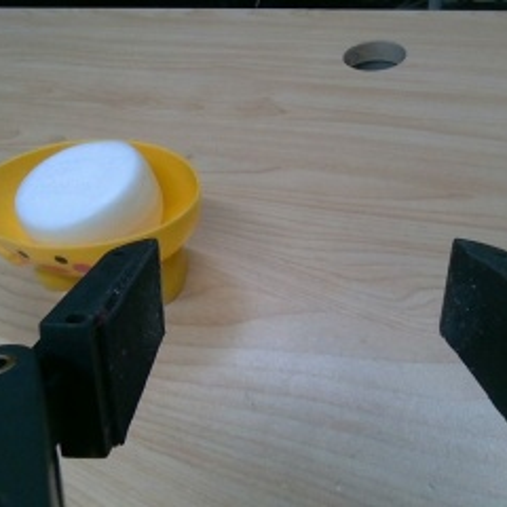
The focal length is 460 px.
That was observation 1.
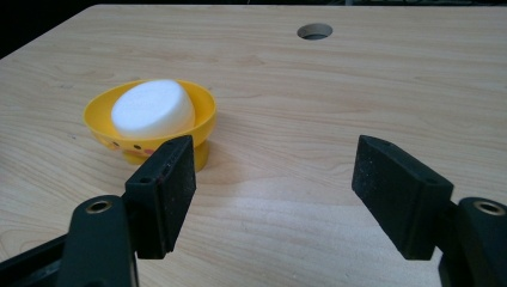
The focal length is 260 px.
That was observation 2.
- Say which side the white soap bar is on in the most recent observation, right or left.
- Left
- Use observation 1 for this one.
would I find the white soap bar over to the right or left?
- Left
